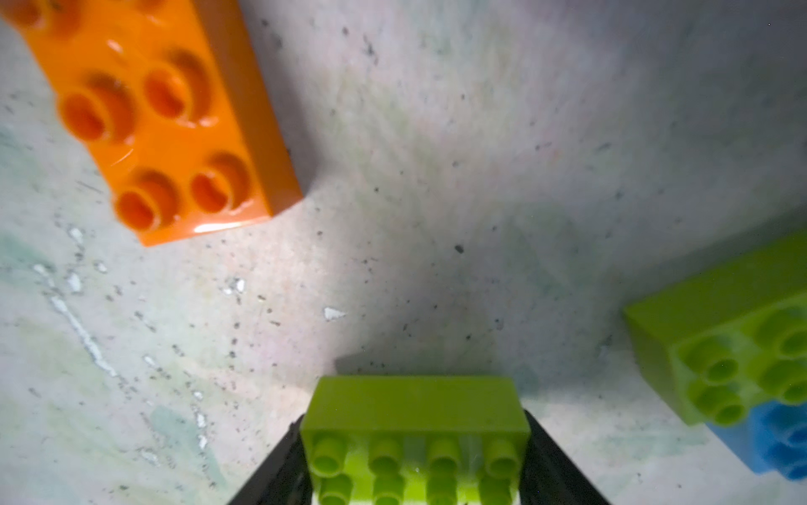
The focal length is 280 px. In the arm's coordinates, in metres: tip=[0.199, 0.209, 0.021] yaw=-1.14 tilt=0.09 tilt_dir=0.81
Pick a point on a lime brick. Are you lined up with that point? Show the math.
Lime brick: at (415, 406)
Spot straight below the gripper: (409, 422)
Gap right in the picture ≈ 0.002 m
Gap up in the picture ≈ 0.014 m
Picture right, in the arm's axes = (cos(yaw), sin(yaw)) = (cos(-1.14), sin(-1.14)) = (0.418, -0.909)
Picture up, in the arm's axes = (-sin(yaw), cos(yaw)) = (0.909, 0.418)
Move = gap right · picture right + gap up · picture up = 0.002 · (0.418, -0.909) + 0.014 · (0.909, 0.418) = (0.014, 0.004) m
Goal = tip + move = (0.199, 0.209) + (0.014, 0.004) = (0.213, 0.213) m
Distance to move = √(0.014² + 0.004²) = 0.015 m
Lined up (within 0.02 m)? 0.015 < 0.02, so yes
